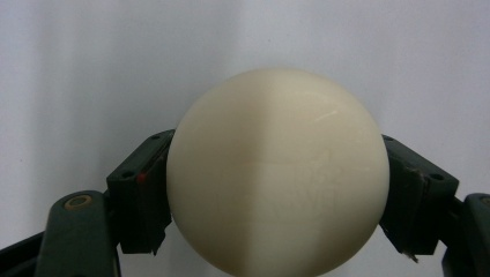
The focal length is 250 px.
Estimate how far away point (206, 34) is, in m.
0.10
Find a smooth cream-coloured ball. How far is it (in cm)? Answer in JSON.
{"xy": [277, 170], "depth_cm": 6.7}
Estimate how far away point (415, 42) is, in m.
0.10
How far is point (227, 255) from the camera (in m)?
0.07
